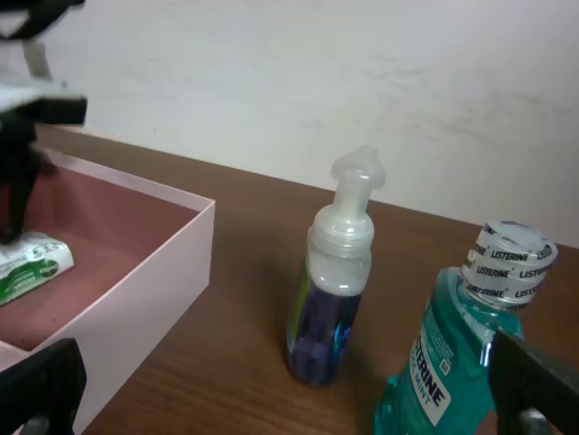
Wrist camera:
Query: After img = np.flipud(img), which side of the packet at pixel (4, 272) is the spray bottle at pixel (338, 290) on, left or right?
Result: Right
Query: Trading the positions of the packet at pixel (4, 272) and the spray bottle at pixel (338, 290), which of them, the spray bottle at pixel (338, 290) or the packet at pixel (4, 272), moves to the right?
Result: The packet
